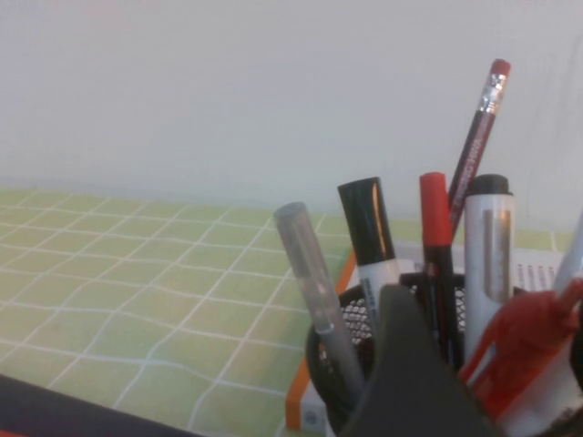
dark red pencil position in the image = (479, 127)
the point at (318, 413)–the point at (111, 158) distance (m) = 0.409
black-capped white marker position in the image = (369, 228)
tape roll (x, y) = no tape roll visible
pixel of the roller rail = roller rail not visible
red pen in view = true
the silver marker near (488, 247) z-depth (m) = 0.192
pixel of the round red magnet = no round red magnet in view
